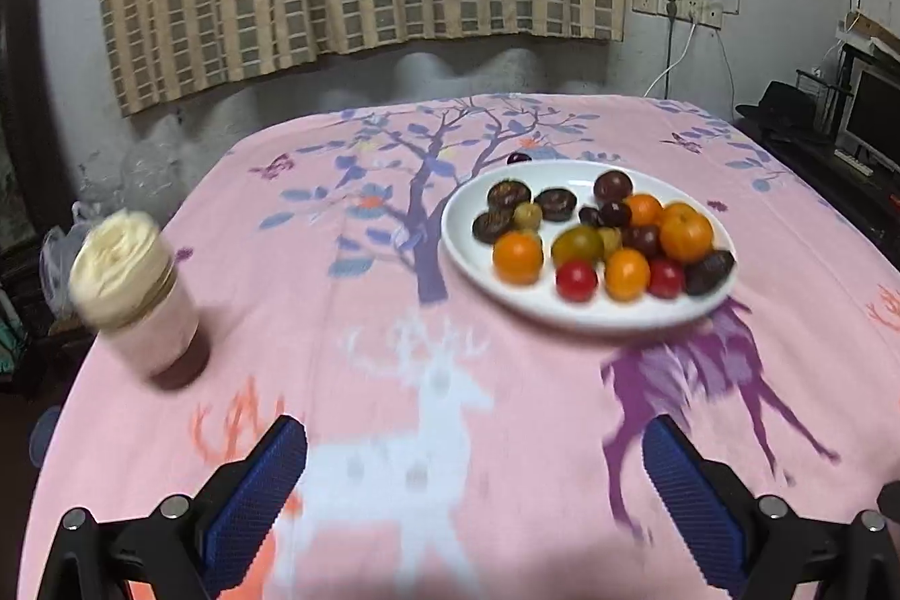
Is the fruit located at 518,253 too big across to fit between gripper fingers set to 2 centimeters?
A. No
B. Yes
B
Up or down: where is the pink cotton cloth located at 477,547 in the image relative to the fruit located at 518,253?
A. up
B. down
B
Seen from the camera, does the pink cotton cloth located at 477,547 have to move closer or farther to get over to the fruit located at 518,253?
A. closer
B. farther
B
